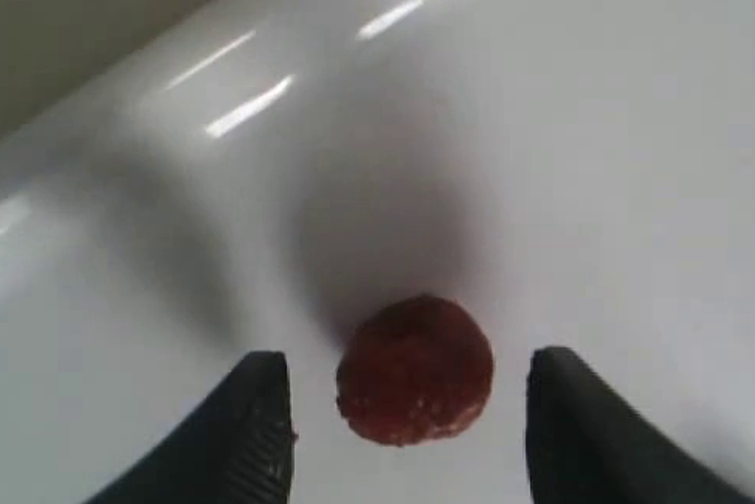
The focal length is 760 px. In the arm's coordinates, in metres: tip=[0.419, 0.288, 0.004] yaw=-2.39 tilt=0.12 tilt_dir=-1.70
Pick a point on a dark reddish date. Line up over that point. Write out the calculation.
Dark reddish date: pixel (416, 369)
Going straight down, the gripper lands at: (413, 407)
Offset right in the picture ≈ 0.000 m
Offset up in the picture ≈ 0.007 m
Picture right, in the arm's axes = (cos(yaw), sin(yaw)) = (cos(-2.39), sin(-2.39)) = (-0.731, -0.683)
Picture up, in the arm's axes = (-sin(yaw), cos(yaw)) = (0.683, -0.731)
Move = offset right × picture right + offset up × picture up = 0.000 × (-0.731, -0.683) + 0.007 × (0.683, -0.731) = (0.005, -0.005) m
Target = tip + move = (0.419, 0.288) + (0.005, -0.005) = (0.424, 0.283) m
Length of the move = √(0.005² + (-0.005)²) = 0.007 m
Already lined up (within 0.02 m)? 0.007 < 0.02, so yes
